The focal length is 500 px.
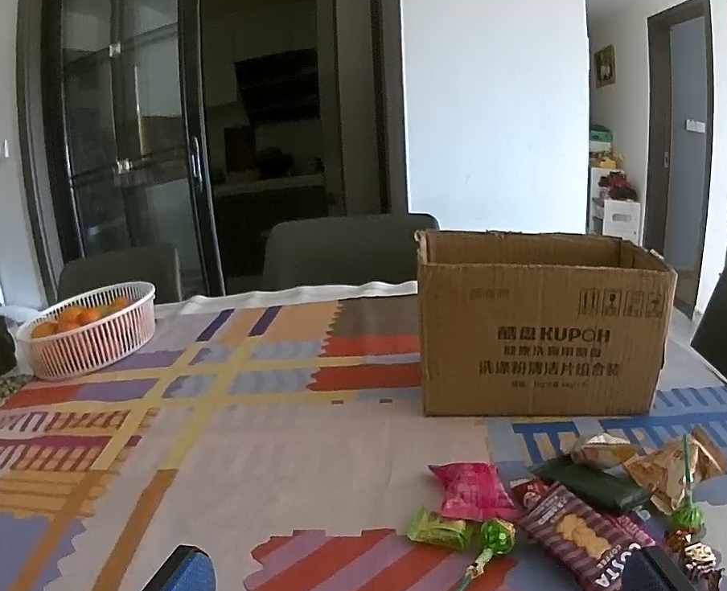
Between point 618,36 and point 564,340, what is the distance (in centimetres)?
425.1

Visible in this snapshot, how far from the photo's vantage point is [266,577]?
281mm

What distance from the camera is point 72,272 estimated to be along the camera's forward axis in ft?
3.40

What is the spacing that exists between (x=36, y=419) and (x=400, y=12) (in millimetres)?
1464

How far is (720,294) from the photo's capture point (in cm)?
82.5

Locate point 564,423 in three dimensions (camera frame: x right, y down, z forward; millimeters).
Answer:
(188, 115, 424)

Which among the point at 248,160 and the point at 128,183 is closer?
the point at 128,183

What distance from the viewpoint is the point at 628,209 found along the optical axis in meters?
3.35

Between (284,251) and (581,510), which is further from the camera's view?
(284,251)

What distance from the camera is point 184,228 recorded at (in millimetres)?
1843

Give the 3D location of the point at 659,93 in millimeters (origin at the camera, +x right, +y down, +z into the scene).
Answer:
(2082, -1640, 2994)

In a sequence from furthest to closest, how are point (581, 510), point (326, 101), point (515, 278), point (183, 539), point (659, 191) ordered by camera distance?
1. point (659, 191)
2. point (326, 101)
3. point (515, 278)
4. point (183, 539)
5. point (581, 510)

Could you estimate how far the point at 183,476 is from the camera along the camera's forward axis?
15.67 inches

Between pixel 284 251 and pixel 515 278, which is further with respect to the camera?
pixel 284 251

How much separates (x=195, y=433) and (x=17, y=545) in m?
0.21

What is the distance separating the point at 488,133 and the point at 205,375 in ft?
4.08

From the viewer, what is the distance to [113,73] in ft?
5.46

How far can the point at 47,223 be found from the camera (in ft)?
5.89

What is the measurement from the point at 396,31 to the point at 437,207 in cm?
60.6

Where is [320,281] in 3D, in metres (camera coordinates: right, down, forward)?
(-0.087, -0.031, 1.009)

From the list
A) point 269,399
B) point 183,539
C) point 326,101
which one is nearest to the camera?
point 183,539

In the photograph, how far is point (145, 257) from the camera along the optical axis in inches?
39.88
